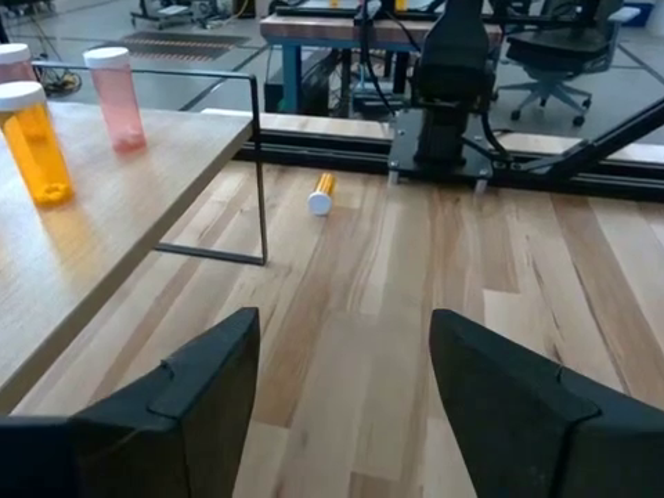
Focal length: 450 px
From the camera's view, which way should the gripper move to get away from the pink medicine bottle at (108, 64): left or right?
right

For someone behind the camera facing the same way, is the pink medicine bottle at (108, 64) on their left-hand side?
yes

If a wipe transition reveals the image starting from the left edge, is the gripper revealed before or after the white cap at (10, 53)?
after

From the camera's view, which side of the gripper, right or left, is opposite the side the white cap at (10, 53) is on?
right

